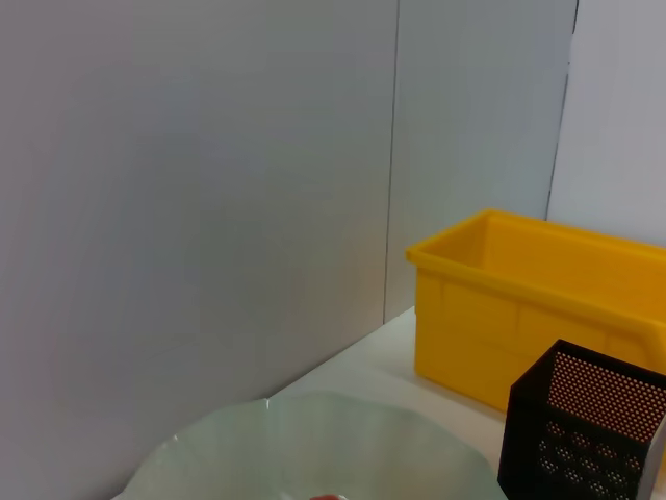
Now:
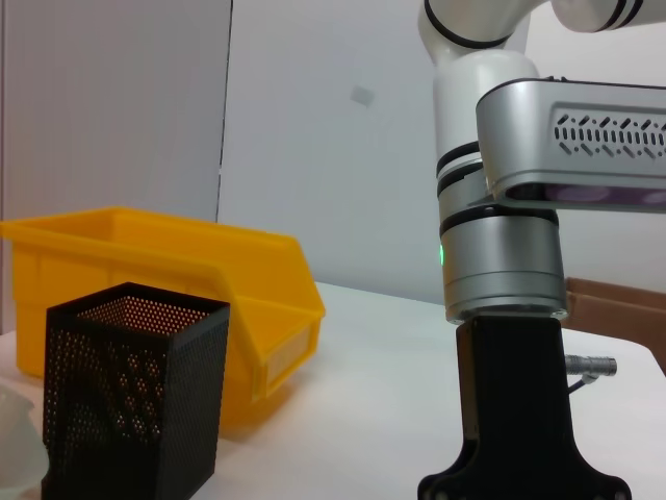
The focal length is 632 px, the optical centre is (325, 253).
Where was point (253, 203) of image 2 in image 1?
[594, 165]
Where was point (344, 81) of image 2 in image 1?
out of view
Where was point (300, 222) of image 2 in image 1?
[651, 187]
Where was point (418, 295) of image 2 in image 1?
out of view
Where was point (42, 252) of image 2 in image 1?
[447, 280]
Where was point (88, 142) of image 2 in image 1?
[452, 135]
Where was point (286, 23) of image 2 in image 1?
out of view
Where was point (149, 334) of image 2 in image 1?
[628, 437]
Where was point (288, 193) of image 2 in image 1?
[639, 154]
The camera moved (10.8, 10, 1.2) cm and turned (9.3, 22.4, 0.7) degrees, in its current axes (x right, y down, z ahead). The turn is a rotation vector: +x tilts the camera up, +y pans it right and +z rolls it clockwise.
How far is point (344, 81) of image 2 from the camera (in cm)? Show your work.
Same point in image 1: out of view, so can't triangulate
Depth ≈ 86.1 cm
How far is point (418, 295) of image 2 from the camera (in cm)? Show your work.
Same point in image 1: out of view, so can't triangulate
Depth ≈ 88.3 cm
